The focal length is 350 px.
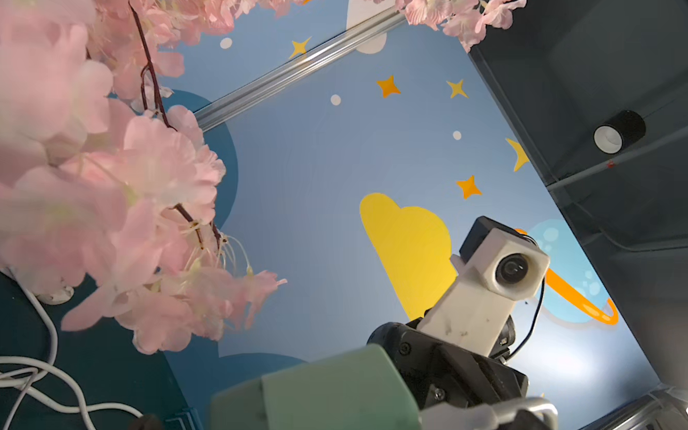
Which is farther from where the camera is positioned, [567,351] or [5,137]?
[567,351]

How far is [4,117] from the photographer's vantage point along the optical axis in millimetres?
88

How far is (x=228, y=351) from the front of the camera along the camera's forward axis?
2.433 ft

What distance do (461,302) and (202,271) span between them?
0.504 ft

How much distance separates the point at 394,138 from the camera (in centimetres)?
83.5

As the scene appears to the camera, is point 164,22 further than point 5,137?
Yes

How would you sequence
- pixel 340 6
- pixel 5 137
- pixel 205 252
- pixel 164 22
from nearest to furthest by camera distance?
pixel 5 137 < pixel 205 252 < pixel 164 22 < pixel 340 6

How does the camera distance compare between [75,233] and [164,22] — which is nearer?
[75,233]

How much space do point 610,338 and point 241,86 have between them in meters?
0.999

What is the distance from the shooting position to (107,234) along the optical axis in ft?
0.300

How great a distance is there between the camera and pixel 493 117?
0.859 meters

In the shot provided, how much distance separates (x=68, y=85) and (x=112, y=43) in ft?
0.641

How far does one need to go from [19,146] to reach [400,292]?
2.454ft

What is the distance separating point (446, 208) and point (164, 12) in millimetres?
678

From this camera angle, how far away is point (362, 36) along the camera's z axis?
33.31 inches

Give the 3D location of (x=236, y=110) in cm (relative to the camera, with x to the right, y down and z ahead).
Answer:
(-25.5, -22.5, 81.0)

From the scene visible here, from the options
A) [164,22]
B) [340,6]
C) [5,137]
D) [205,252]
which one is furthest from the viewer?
[340,6]

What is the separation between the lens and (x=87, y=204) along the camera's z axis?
8.6 cm

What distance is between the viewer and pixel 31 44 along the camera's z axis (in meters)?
0.093

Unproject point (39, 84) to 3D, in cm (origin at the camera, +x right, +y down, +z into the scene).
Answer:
(-8.3, -3.3, 9.3)

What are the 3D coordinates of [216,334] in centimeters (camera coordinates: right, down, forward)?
(-7.6, 6.6, 20.3)

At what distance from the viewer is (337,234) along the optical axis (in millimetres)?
795

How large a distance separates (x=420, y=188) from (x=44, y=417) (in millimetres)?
734
